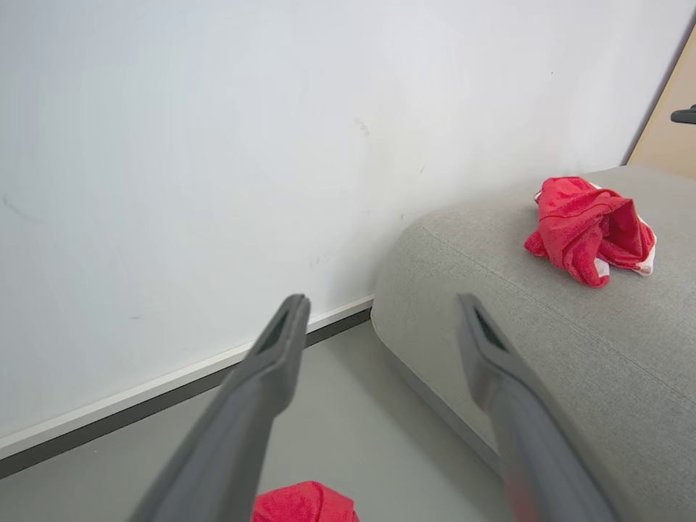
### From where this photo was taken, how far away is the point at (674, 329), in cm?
35.0

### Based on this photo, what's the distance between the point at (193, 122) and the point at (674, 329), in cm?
58.4

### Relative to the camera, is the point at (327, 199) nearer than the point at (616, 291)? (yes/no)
No

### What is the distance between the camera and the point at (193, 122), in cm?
41.8

